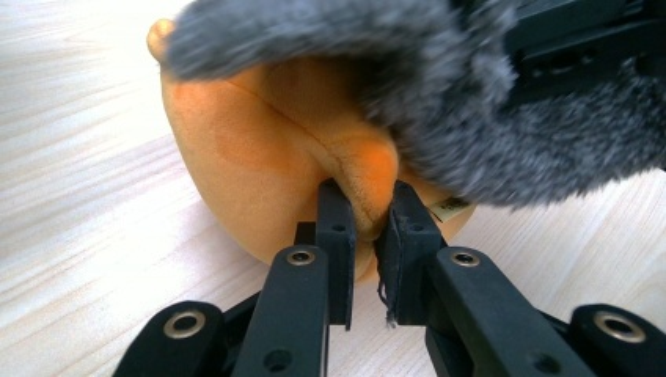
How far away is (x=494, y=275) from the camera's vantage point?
0.066 m

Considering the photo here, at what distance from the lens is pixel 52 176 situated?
0.565ft

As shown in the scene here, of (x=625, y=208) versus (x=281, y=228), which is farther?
(x=625, y=208)

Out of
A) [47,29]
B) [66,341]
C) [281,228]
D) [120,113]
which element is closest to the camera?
[281,228]

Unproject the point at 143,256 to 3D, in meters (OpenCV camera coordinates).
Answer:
(-0.089, 0.032, 0.159)

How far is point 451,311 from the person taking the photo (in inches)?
2.49

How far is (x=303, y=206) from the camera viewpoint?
0.105 m

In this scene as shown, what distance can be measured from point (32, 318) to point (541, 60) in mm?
199

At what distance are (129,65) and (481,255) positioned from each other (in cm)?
25.2

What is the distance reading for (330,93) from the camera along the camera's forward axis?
0.339 ft

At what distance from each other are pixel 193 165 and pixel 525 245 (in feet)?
0.664

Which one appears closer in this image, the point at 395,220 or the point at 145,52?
the point at 395,220

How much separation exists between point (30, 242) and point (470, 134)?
188 mm

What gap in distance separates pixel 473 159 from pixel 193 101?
3.25 inches

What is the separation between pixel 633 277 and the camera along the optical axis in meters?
0.220

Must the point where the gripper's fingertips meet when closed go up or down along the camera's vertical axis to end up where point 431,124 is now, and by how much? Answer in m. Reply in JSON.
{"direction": "up", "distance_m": 0.026}

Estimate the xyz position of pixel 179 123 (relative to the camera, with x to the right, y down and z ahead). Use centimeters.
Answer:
(-4.4, -1.9, 9.7)

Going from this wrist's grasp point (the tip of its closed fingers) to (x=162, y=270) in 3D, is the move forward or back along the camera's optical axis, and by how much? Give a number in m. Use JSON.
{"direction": "forward", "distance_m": 0.044}

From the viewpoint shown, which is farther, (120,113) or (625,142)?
(120,113)

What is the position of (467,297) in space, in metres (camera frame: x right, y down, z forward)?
(0.024, 0.019, 0.060)

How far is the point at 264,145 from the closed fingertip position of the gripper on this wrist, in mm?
40

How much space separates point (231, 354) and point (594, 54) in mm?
106

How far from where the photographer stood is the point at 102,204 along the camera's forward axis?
170 mm

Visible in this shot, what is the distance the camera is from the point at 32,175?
17.0cm

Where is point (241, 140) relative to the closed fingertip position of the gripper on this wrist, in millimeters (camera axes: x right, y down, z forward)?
(-40, -24, 1)

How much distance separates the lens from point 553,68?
3.37 inches

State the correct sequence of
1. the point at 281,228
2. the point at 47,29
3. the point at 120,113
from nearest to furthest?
the point at 281,228 < the point at 120,113 < the point at 47,29
